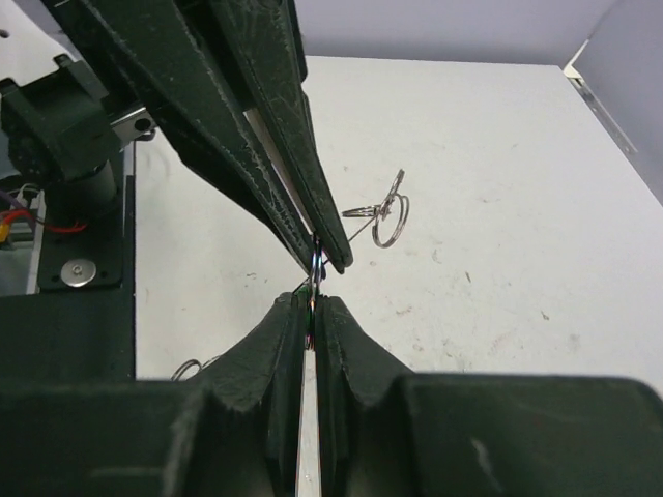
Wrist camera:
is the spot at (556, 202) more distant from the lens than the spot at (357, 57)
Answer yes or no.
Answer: no
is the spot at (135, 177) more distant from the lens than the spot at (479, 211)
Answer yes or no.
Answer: no
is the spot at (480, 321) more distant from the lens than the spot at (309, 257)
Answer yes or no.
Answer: yes
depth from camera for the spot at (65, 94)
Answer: 33.2 cm
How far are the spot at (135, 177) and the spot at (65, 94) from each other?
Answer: 15.5 cm
